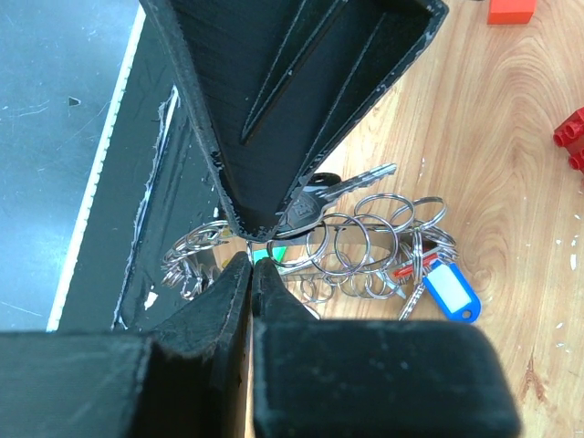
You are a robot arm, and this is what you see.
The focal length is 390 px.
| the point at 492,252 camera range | 24.9 centimetres |
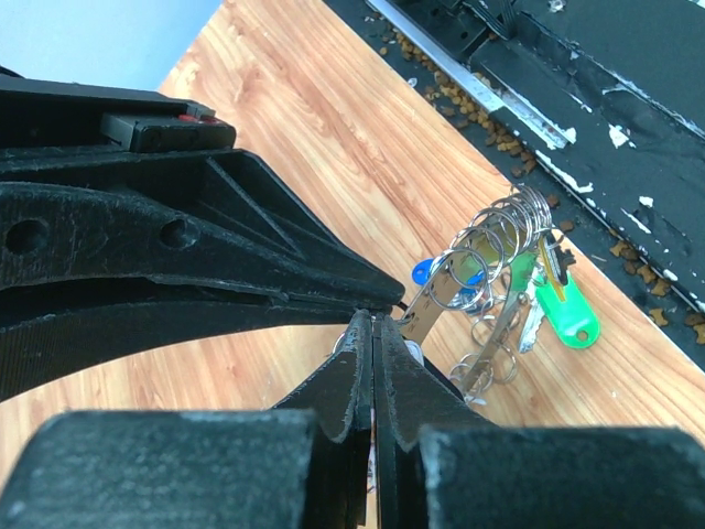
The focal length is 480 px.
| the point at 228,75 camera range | 53.0 centimetres |
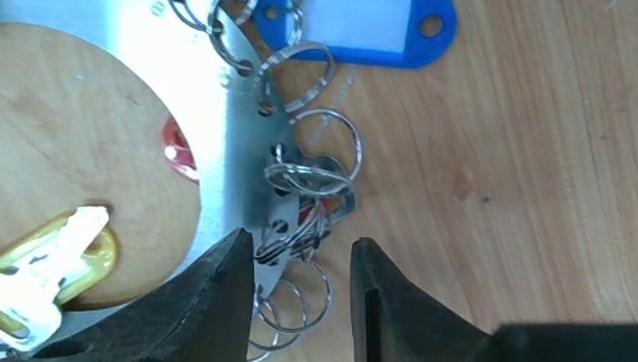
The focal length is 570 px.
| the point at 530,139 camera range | 15.3 centimetres |
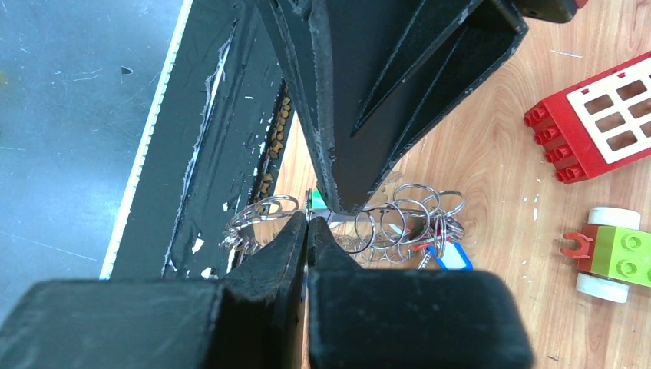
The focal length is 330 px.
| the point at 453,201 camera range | 26.7 centimetres |
